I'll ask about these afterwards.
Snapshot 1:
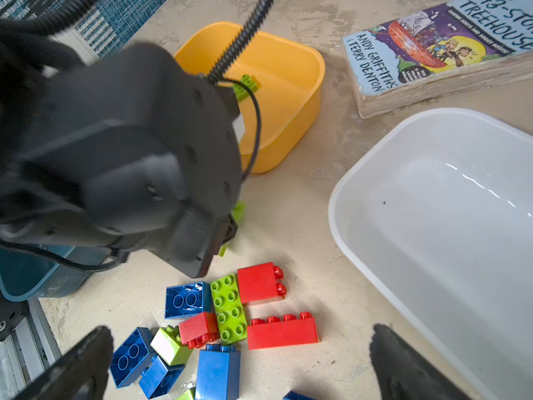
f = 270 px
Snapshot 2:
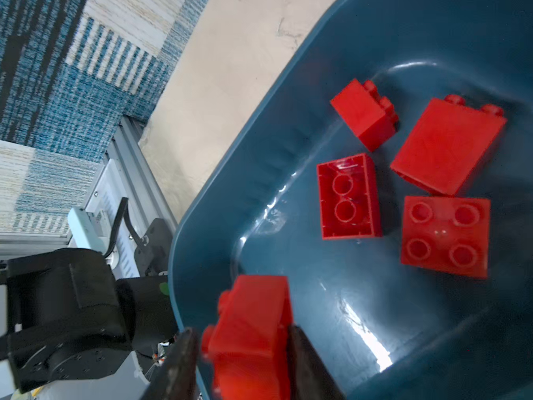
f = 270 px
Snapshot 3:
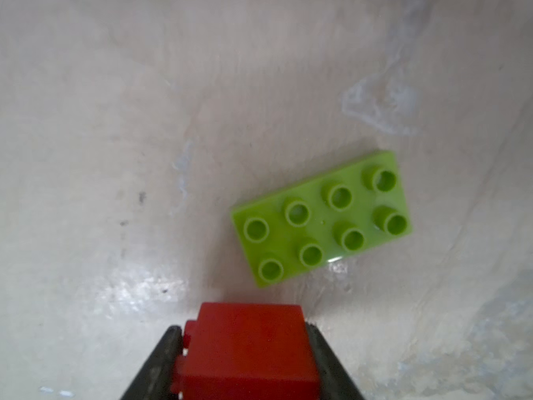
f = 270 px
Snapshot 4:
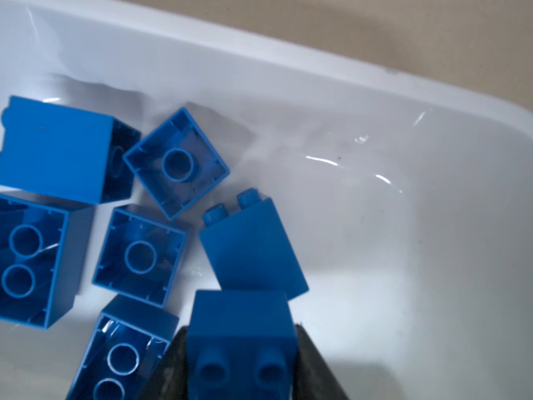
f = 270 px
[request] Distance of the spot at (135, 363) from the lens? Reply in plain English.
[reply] The camera is separated from the spot at (135, 363) by 113 mm.
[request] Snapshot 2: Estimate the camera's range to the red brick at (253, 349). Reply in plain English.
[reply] From where the picture was taken, the red brick at (253, 349) is about 77 mm away.
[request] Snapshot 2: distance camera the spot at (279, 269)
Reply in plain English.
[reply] In camera coordinates, the spot at (279, 269) has a depth of 221 mm.
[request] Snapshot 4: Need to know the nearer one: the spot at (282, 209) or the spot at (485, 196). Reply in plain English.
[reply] Between the spot at (485, 196) and the spot at (282, 209), the nearer to the camera turns out to be the spot at (485, 196).
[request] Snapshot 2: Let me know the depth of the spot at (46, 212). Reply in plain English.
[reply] In camera coordinates, the spot at (46, 212) has a depth of 471 mm.
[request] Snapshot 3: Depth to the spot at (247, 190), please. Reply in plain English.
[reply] The distance between the lens and the spot at (247, 190) is 109 mm.
